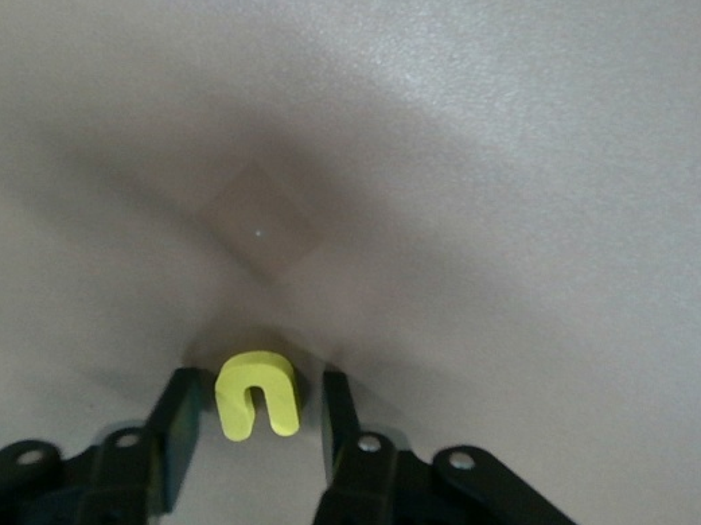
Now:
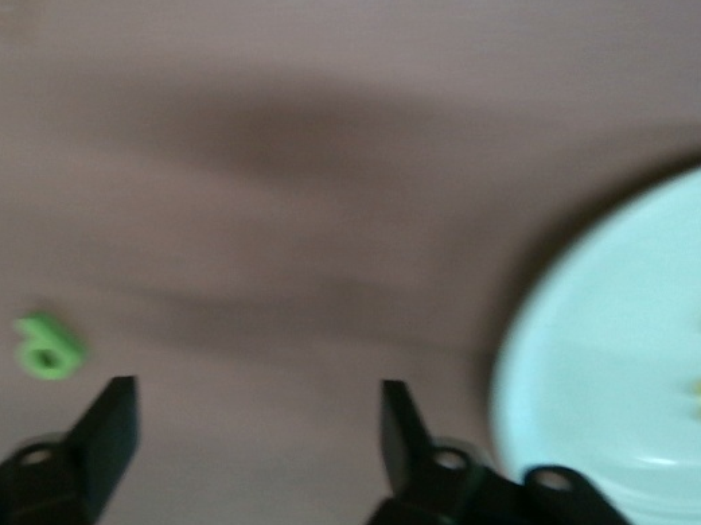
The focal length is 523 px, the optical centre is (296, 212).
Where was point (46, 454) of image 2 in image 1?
on the gripper
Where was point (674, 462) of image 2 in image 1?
out of view
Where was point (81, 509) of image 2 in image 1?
on the gripper
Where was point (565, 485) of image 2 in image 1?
on the gripper
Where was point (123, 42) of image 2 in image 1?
[422, 337]
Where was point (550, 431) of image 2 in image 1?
out of view
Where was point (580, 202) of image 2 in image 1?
out of view
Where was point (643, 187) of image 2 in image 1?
out of view
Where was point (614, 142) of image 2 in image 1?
out of view
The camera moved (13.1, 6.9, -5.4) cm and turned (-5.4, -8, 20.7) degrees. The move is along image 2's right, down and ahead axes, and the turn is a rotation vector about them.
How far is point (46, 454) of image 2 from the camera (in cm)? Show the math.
In image 1: it moves with the camera, so can't triangulate
Estimated depth ≈ 11.2 cm
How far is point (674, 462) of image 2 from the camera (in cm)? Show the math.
In image 1: out of view, so can't triangulate
Estimated depth ≈ 22.8 cm
